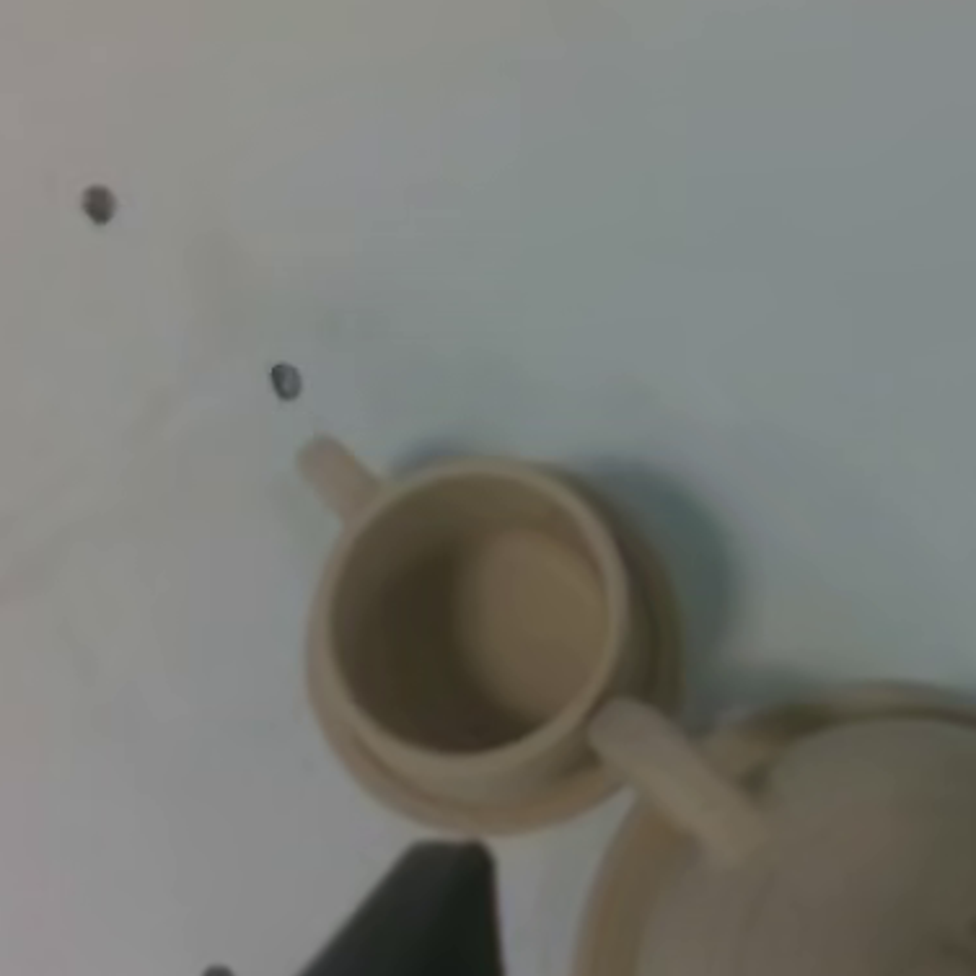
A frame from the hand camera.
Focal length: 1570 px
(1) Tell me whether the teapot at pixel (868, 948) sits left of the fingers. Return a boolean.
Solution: False
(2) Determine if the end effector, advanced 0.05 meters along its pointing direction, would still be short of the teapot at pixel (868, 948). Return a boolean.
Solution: True
